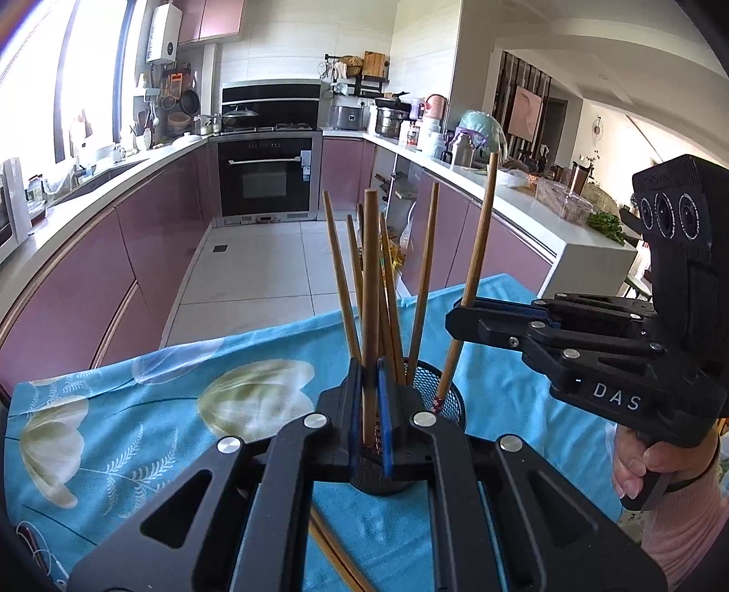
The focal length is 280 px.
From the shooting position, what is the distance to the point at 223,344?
295 millimetres

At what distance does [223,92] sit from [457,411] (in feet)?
9.096

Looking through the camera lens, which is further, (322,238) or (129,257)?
(322,238)

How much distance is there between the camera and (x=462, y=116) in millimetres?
1425

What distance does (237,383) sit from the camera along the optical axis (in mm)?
270

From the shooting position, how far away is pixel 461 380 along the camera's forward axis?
0.309 m

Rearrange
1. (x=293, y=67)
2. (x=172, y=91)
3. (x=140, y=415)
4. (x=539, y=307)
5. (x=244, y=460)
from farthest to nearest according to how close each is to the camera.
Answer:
(x=293, y=67), (x=172, y=91), (x=140, y=415), (x=539, y=307), (x=244, y=460)

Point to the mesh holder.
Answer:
(449, 401)

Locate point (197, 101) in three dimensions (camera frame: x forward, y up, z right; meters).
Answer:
(1.738, 1.745, -1.539)

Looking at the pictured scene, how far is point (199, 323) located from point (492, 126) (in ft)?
6.299

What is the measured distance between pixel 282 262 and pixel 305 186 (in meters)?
0.751

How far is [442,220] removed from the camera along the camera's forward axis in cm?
110.3

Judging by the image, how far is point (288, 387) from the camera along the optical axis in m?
0.279

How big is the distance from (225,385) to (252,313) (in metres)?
1.215

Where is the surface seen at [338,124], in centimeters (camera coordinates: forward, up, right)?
(202.9, 142.0, -23.8)

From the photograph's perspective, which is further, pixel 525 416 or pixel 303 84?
pixel 303 84

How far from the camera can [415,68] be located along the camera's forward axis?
5.327 feet

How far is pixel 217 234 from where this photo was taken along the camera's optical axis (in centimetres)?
201.3
